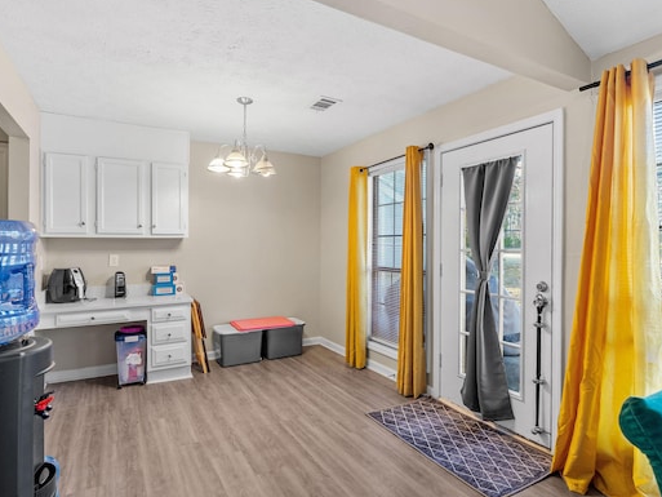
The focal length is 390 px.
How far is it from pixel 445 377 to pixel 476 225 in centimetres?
134

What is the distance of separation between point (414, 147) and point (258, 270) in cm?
250

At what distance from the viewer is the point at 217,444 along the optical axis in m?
2.67

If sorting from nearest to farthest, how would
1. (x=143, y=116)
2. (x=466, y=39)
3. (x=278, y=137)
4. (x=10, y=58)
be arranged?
(x=466, y=39), (x=10, y=58), (x=143, y=116), (x=278, y=137)

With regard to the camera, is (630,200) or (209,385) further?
(209,385)

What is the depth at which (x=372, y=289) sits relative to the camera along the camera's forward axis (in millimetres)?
4495

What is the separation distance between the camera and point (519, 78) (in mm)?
2812

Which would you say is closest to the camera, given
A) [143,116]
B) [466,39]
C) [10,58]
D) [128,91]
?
[466,39]

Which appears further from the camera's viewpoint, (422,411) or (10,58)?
(422,411)

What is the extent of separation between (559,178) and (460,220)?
0.84 meters

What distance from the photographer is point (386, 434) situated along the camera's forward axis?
2.85 m

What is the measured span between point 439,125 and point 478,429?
8.18 ft

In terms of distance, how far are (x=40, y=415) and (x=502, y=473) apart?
242 centimetres

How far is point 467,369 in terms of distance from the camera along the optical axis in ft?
10.1

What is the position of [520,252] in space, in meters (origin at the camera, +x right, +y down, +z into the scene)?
(1.35, 0.03, 2.82)

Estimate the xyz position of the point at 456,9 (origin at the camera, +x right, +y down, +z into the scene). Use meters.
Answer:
(0.55, -1.05, 1.76)

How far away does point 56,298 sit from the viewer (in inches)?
142

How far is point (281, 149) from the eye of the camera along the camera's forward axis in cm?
496

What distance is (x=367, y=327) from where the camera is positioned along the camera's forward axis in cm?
445

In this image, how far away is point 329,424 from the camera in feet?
9.86

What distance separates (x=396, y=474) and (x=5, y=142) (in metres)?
4.12

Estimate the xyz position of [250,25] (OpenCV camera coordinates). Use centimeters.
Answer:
(-44, -124, 218)

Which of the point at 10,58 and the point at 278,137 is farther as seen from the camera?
the point at 278,137
